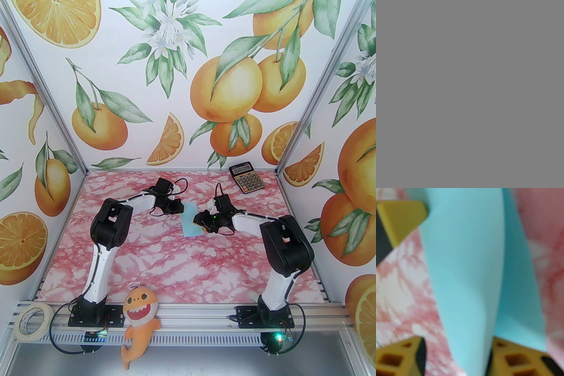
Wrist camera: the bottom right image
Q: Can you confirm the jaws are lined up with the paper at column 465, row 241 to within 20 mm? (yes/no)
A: no
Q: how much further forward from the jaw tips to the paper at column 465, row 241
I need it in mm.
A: Looks like 52 mm.
